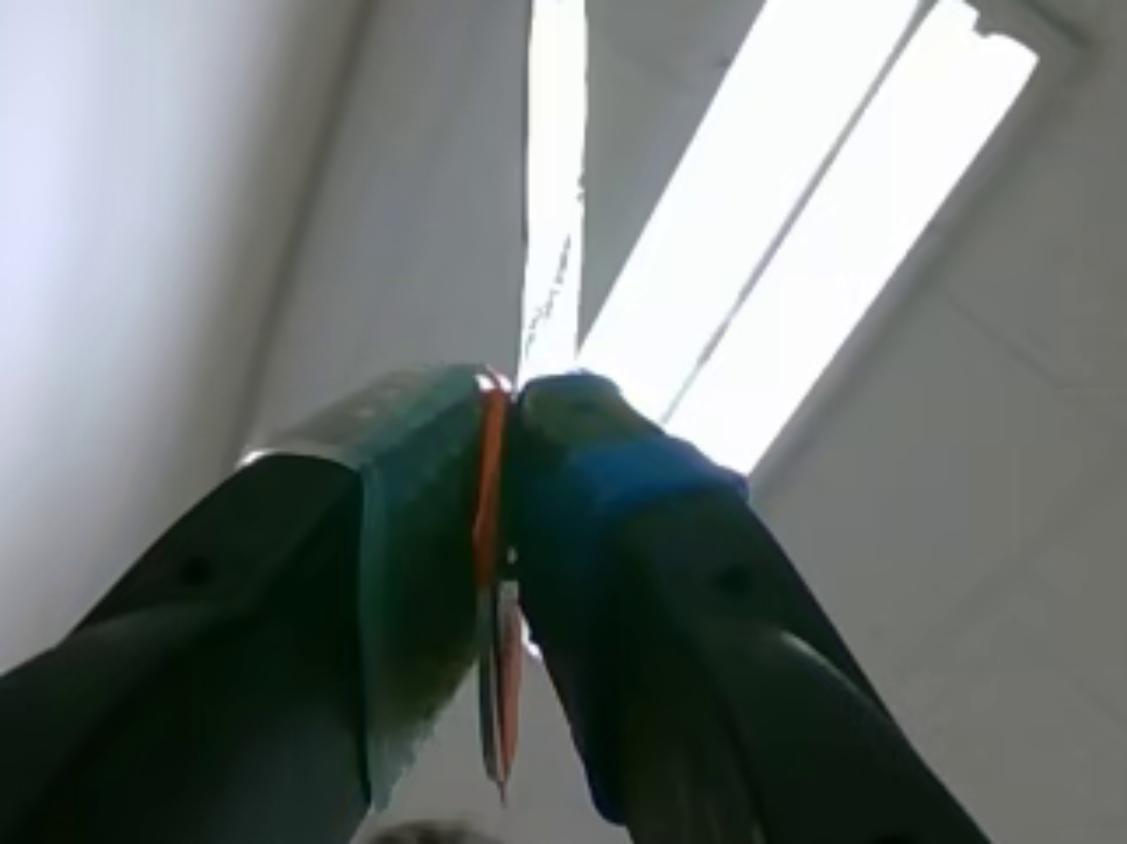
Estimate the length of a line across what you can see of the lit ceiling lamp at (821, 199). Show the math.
Actual size ~ 27.5 cm
Edge pixels: (704, 116), (907, 260)
Size in pixels = sqrt((907 - 704)**2 + (260 - 116)**2) = 249 px
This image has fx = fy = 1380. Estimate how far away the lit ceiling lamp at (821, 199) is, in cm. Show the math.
Depth = focal length * actual size / size in pixels = 1380 * 27.5 / 249 = 152.4 cm
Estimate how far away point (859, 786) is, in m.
0.071
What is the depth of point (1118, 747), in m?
1.609
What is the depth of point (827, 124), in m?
1.448
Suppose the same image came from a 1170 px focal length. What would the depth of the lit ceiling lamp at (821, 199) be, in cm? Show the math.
Depth = focal length * actual size / size in pixels = 1170 * 27.5 / 249 = 129.2 cm
